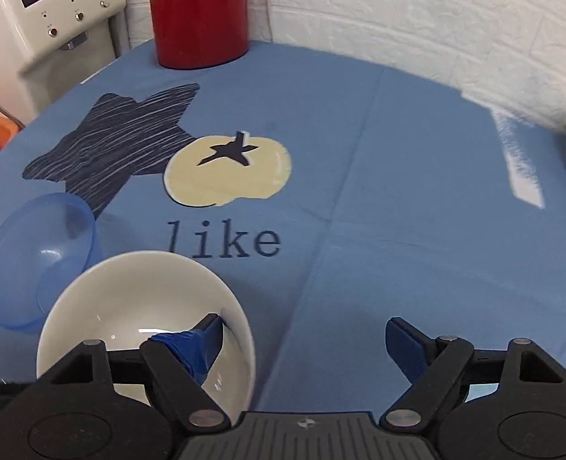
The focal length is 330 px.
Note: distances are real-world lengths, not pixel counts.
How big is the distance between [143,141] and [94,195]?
7.6cm

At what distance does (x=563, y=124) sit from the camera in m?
0.35

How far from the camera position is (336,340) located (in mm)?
189

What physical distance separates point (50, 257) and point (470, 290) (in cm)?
31.8

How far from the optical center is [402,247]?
0.23 meters

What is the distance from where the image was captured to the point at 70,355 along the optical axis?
0.07 m

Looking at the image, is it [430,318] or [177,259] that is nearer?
[177,259]

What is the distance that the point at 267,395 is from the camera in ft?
0.55

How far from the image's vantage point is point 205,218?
0.24 metres

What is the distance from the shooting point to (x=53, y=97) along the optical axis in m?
0.46

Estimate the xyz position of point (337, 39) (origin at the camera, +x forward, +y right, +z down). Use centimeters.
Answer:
(42.8, 7.4, -27.8)

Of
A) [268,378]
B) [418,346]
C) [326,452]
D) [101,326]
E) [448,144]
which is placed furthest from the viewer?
[448,144]

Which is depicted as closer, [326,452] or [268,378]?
[326,452]

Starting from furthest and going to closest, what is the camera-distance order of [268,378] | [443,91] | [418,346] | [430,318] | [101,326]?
1. [443,91]
2. [430,318]
3. [268,378]
4. [101,326]
5. [418,346]

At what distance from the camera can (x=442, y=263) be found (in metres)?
0.22

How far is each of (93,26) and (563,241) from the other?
0.76 m

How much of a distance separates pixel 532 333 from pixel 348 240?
158 millimetres

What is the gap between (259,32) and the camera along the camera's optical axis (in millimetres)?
460

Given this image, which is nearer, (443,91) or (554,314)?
(554,314)

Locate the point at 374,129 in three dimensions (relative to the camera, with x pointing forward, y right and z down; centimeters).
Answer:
(32.0, 9.1, -10.2)

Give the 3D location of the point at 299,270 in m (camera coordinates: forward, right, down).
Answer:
(0.219, 0.011, 0.027)

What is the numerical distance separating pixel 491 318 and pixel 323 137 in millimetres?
216

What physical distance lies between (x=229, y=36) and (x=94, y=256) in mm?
350
